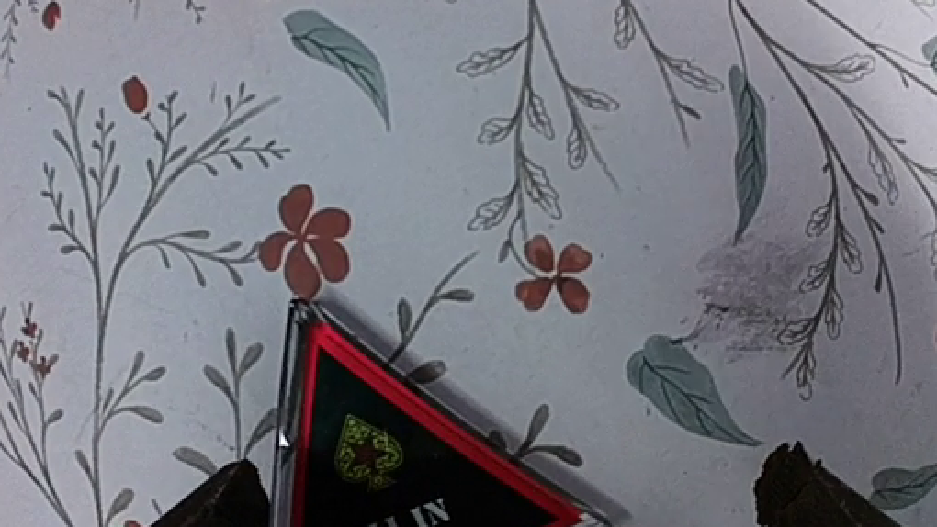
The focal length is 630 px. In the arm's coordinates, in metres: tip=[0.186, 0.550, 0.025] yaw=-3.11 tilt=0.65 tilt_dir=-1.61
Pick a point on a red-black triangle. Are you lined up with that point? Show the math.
Red-black triangle: pixel (436, 505)
Where the gripper would land if lowered vertically: (512, 487)
Gap right in the picture ≈ -0.014 m
Gap up in the picture ≈ -0.003 m
Picture right, in the arm's axes = (cos(yaw), sin(yaw)) = (cos(-3.11), sin(-3.11)) = (-1.000, -0.032)
Picture up, in the arm's axes = (-sin(yaw), cos(yaw)) = (0.032, -1.000)
Move = gap right × picture right + gap up × picture up = -0.014 × (-1.000, -0.032) + (-0.003) × (0.032, -1.000) = (0.014, 0.003) m
Target = tip + move = (0.186, 0.550) + (0.014, 0.003) = (0.200, 0.553) m
Distance to move = √(0.014² + 0.003²) = 0.014 m
Lined up (within 0.02 m)? 0.014 < 0.02, so yes
